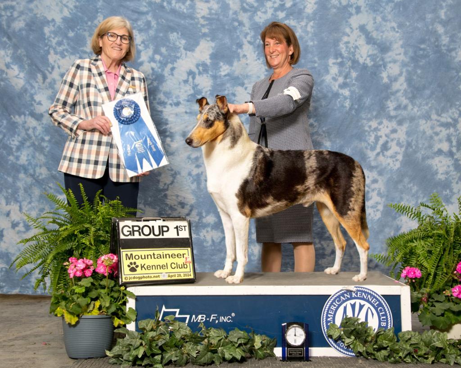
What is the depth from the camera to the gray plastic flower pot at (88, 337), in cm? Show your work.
Opposite edges: (63, 336), (113, 336)
Physical size across the line of sight ≈ 28.5 cm
Apparent size = 113 - 63 = 50 px
Focal length ≈ 480 px
Depth = focal length · physical size / apparent size = 480 · 28.5 / 50 = 273.6 cm
